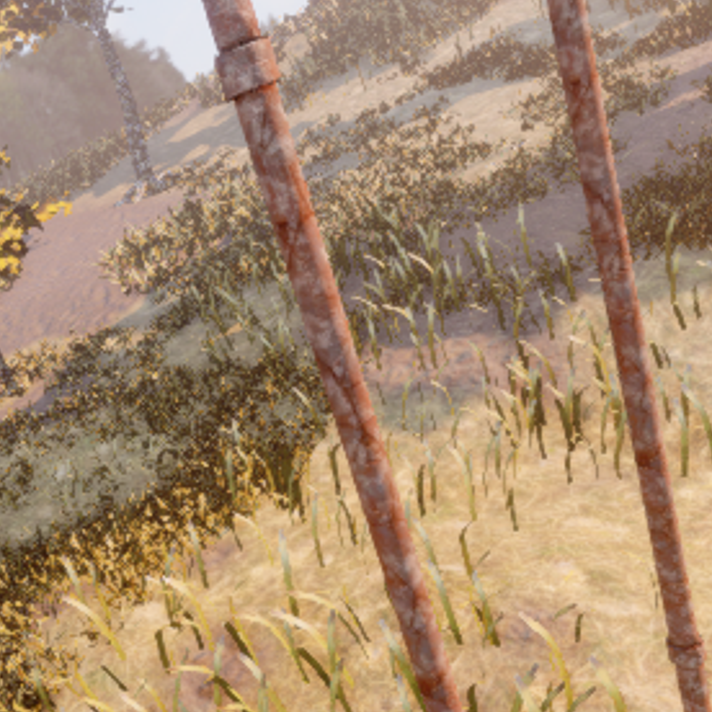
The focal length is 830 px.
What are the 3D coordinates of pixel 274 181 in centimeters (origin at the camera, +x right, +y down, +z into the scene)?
(-31, -60, 294)

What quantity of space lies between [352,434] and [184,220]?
23.9 m

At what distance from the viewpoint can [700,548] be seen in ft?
29.8

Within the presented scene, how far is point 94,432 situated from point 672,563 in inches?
465

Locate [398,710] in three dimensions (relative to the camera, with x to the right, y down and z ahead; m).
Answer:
(0.33, 3.10, 7.14)

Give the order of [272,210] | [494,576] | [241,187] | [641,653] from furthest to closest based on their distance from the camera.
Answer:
1. [241,187]
2. [494,576]
3. [641,653]
4. [272,210]

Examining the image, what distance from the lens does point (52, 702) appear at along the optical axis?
27.0 feet

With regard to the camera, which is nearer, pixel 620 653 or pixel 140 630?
pixel 620 653

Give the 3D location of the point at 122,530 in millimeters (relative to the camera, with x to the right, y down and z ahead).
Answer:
(-3297, 2455, 11029)

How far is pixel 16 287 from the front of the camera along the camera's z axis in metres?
28.7

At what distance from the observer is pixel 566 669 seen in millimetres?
6674

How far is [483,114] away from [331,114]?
8143mm

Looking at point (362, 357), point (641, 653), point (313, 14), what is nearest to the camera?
point (641, 653)

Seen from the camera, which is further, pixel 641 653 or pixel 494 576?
pixel 494 576

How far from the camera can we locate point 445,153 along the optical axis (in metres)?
23.0

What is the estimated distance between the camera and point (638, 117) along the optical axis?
65.9 feet

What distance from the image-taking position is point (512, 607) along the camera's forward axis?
7892 millimetres

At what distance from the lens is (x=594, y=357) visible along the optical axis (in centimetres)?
1275

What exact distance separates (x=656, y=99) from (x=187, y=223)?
43.6 ft

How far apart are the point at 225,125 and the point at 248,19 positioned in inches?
1518

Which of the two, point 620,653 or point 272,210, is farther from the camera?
point 620,653

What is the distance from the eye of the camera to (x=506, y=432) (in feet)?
39.5

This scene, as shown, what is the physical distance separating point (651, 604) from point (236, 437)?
21.1 ft
